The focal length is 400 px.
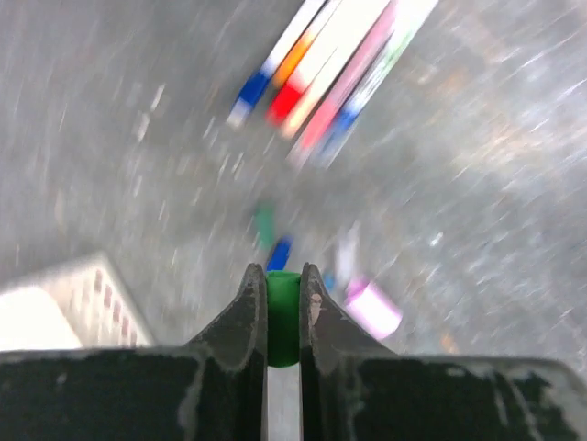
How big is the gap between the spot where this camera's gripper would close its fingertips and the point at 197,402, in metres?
0.117

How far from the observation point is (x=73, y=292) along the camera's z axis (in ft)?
0.952

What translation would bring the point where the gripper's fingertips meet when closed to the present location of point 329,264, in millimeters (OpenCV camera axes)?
(30, 14, 150)

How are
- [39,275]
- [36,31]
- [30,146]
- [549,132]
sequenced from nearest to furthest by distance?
[549,132]
[36,31]
[30,146]
[39,275]

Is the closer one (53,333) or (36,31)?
(53,333)

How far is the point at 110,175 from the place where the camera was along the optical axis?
30.6 cm

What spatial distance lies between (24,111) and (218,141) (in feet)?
0.512

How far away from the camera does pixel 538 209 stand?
263 mm

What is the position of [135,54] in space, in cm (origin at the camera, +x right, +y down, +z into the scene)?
(-10.9, -11.4, 27.2)

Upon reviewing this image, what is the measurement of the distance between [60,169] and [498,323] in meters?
0.358

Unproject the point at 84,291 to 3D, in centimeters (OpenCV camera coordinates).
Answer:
(-15.9, 5.4, 30.0)

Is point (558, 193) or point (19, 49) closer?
point (558, 193)

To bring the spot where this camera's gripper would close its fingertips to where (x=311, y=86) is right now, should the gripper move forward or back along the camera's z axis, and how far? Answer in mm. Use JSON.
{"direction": "forward", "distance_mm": 101}

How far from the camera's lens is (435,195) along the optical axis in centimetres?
27.1

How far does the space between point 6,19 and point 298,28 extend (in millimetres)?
212

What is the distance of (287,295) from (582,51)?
23.7 centimetres

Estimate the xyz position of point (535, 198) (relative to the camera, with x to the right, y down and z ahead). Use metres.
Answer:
(0.159, -0.014, 0.261)

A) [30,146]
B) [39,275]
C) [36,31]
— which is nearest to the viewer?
[36,31]

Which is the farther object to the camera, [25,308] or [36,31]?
[36,31]

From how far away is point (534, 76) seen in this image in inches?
9.36

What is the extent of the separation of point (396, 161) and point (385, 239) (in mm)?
57

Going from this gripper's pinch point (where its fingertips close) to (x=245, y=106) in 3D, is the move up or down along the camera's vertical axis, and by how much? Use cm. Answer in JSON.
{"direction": "up", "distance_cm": 9.5}

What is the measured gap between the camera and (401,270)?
29.3cm

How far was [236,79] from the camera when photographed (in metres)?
0.266

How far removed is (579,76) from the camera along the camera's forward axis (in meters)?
0.234

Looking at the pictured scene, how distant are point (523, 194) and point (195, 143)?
22.7 centimetres

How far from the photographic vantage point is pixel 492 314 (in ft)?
0.962
